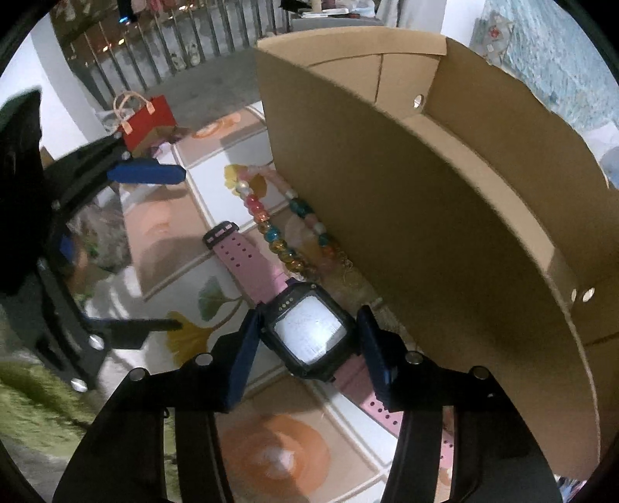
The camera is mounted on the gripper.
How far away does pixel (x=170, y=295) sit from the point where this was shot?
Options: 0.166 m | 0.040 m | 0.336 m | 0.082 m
0.166 m
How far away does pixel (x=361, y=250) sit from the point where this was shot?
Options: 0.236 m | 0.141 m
0.141 m
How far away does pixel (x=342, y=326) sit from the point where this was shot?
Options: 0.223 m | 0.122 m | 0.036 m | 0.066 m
0.122 m
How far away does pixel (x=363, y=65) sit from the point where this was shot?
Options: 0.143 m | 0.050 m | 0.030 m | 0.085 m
0.143 m
